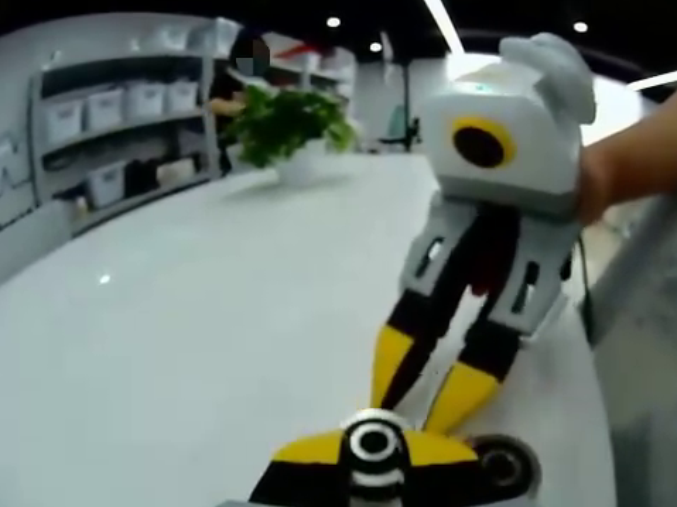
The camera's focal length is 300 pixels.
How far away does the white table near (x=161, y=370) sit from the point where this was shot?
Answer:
7.4 inches
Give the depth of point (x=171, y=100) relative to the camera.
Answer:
70.2 inches
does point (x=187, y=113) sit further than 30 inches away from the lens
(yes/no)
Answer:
yes
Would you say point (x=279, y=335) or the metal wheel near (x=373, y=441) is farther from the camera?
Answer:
point (x=279, y=335)
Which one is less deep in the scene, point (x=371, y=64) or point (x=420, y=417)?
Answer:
point (x=420, y=417)
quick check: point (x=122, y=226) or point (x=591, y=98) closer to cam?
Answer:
point (x=591, y=98)
